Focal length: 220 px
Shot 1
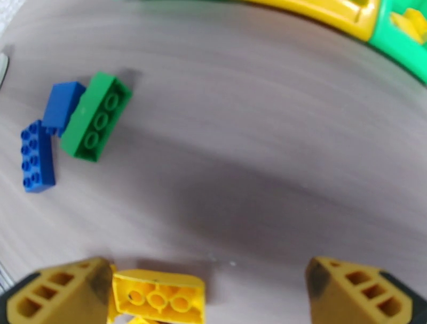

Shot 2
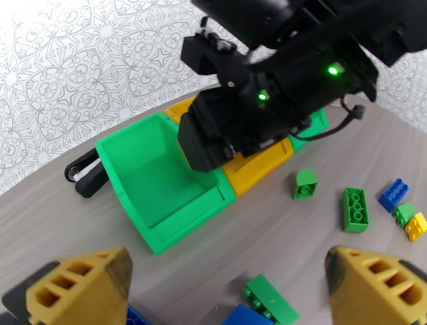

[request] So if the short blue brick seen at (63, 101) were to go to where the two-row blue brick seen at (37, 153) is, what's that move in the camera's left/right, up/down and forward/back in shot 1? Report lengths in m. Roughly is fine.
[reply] Left by 0.04 m / down by 0.04 m / forward by 0.01 m.
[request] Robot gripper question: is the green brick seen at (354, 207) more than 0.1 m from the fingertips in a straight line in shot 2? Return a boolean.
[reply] True
